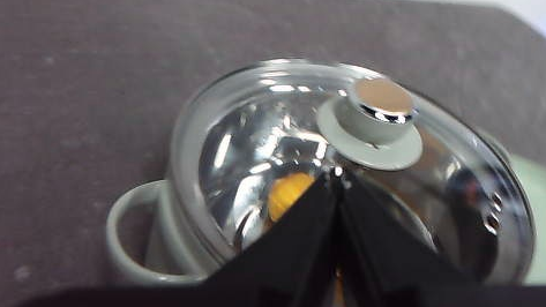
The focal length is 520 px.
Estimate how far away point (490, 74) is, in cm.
82.6
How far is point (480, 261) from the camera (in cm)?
34.1
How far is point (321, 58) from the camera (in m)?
0.72
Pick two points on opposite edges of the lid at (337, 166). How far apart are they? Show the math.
Physical size ≈ 23.6 cm
Endpoints: (171, 155), (514, 179)
Apparent size = √((514 − 171)² + (179 − 155)²) = 344 px
